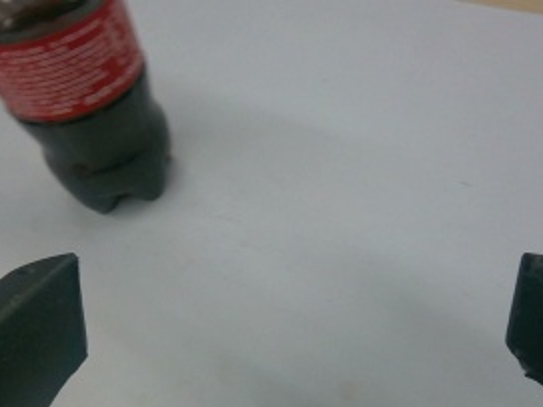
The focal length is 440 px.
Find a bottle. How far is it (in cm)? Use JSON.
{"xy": [55, 53], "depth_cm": 15.0}
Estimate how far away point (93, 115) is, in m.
0.171
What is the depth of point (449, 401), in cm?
15.7
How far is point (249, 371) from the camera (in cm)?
17.1
